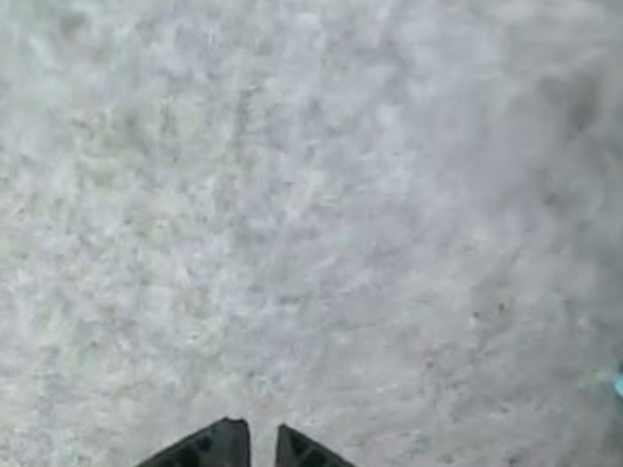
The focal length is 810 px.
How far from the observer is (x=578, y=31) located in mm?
218

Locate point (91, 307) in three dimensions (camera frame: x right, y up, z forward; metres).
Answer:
(-0.063, -0.021, 0.233)

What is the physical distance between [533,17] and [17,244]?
151 mm

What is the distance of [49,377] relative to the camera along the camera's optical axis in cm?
23.8

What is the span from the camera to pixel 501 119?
0.22 metres

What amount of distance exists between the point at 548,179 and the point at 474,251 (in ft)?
0.09

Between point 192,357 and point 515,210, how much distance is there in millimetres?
102

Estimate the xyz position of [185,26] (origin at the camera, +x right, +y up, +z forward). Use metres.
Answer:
(-0.032, 0.053, 0.215)

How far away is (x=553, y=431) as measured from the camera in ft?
0.81

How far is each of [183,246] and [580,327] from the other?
0.12 m

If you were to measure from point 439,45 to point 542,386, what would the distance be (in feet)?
0.34

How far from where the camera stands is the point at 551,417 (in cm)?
24.5

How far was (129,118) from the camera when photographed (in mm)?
220

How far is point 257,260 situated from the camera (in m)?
0.23

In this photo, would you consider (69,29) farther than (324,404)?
No

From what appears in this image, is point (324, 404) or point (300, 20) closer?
point (300, 20)

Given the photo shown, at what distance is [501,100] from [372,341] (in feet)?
0.25

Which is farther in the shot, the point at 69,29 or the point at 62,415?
the point at 62,415

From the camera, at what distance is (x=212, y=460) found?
11.9 cm

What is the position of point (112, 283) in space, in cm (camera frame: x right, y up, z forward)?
(-5.7, -1.4, 23.1)

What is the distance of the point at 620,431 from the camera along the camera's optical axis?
247mm
